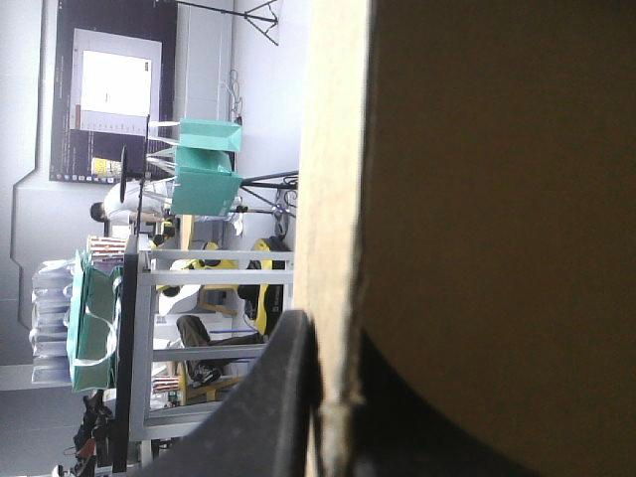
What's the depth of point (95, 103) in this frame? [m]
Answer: 5.649 m.
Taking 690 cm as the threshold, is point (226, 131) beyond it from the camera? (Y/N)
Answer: N.
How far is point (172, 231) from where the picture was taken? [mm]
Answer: 3888 mm.
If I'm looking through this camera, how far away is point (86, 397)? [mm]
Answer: 2514 mm.
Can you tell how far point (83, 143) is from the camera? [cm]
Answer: 566.8 cm.
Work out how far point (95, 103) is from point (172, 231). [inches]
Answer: 103.5 in.
